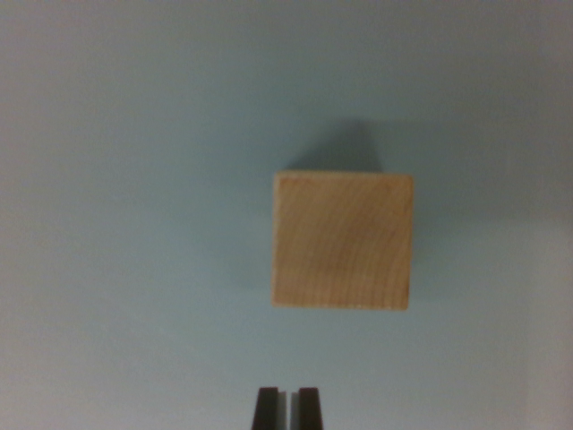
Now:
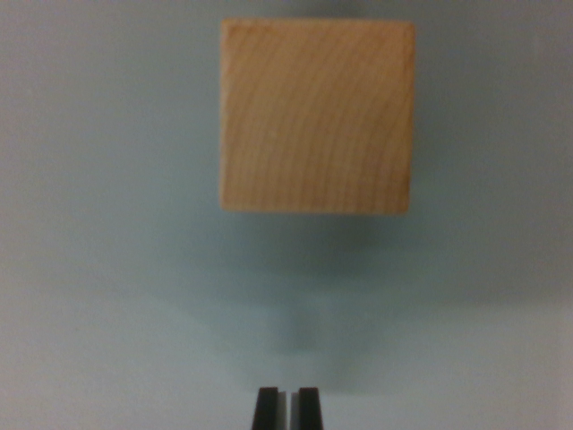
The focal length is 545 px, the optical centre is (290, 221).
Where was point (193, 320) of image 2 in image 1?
[239, 372]
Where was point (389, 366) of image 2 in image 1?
[391, 410]
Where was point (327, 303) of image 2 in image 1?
[343, 360]
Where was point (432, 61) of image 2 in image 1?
[427, 175]
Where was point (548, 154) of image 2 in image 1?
[517, 246]
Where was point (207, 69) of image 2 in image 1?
[253, 180]
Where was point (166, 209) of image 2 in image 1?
[220, 286]
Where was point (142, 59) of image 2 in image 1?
[204, 173]
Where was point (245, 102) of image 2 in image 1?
[291, 231]
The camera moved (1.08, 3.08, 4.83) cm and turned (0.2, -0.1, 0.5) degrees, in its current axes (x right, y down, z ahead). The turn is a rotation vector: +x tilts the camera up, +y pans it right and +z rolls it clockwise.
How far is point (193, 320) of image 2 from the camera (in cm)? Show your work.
Match in image 1: (239, 372)
Lens distortion: small
Corrected for the turn = (239, 372) rotated by (-0.2, 0.1, -0.5) degrees = (241, 374)
Disparity in y = 374 - 320 = 54 px
Pixels from centre = 374 - 221 = 153 px
Depth = (focal length * move down - pixels from centre * move ahead) / disparity = (545 * 3.08 - 153 * 4.83) / 54 = (1678.6 - 738.99) / 54 = 939.61 / 54 = 17.4 cm
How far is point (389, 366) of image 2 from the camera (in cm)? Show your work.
Match in image 1: (391, 410)
Lens distortion: small
Corrected for the turn = (391, 410) rotated by (-0.2, 0.1, -0.5) degrees = (394, 411)
Disparity in y = 411 - 366 = 45 px
Pixels from centre = 411 - 221 = 190 px
Depth = (focal length * move down - pixels from centre * move ahead) / disparity = (545 * 3.08 - 190 * 4.83) / 45 = (1678.6 - 917.7) / 45 = 760.9 / 45 = 16.9 cm
